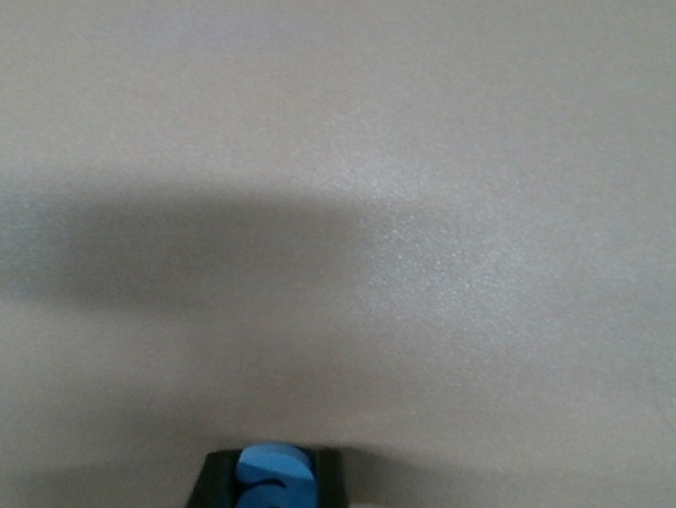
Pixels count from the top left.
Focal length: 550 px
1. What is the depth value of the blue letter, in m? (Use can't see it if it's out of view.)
Approx. 0.147 m.
